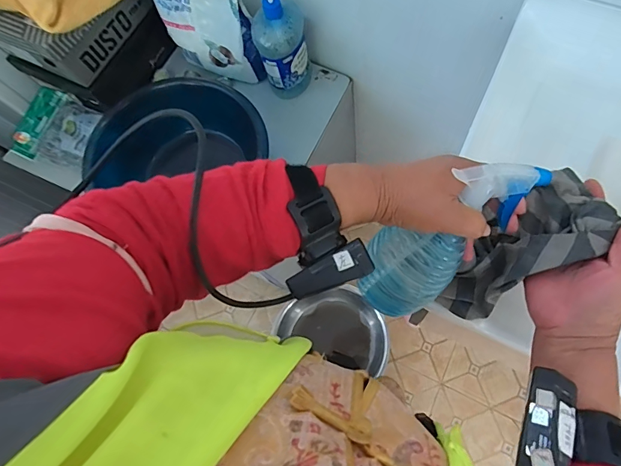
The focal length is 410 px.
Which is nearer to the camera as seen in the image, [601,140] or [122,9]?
[601,140]

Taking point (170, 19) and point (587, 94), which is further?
point (170, 19)

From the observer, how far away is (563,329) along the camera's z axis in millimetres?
319

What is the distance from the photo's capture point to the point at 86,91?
0.915 metres

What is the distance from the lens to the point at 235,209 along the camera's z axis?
305mm

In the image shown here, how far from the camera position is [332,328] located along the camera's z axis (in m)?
2.149

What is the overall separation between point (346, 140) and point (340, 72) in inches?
7.36

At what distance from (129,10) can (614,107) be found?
3.039ft

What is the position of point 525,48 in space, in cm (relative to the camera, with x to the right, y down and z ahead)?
(29.9, -25.6, 51.2)

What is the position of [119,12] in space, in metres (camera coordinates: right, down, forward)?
(-0.378, -0.451, 0.867)

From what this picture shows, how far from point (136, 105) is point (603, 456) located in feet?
2.822

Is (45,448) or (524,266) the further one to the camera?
(524,266)

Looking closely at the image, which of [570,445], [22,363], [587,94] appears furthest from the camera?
[587,94]

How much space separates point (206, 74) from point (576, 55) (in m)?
0.778

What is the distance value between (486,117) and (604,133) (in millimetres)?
188

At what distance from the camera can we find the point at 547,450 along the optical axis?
26.6cm

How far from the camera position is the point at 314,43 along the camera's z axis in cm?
92.7

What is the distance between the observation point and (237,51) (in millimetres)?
882

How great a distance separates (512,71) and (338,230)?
385 millimetres

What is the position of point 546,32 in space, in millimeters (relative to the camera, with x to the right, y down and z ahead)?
(327, -279, 505)

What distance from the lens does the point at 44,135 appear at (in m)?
0.937

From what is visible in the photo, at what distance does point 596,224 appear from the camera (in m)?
0.324

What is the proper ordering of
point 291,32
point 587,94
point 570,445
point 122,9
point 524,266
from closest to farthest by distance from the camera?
point 570,445, point 524,266, point 587,94, point 291,32, point 122,9
